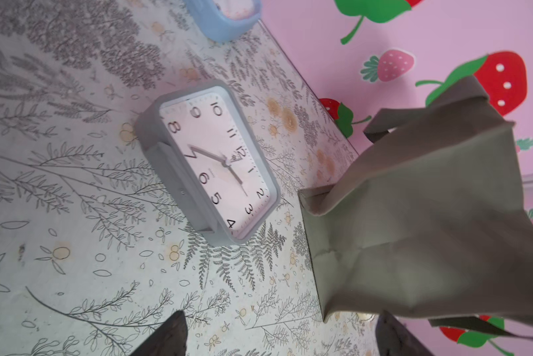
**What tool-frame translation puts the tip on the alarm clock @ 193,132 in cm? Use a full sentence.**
For the jaws to reach the alarm clock @ 193,132, they need to travel 8.9 cm left, 3.9 cm up and 15.8 cm forward.

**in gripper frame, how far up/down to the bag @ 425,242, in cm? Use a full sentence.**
In the gripper's frame, the vertical correction needed to align with the bag @ 425,242 is 9.9 cm down.

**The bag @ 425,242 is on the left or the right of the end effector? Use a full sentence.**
With the gripper as reference, the bag sits to the right.

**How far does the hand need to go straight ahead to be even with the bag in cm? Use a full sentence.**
In the gripper's forward direction, the gap from the tips to the bag measures 17.2 cm.

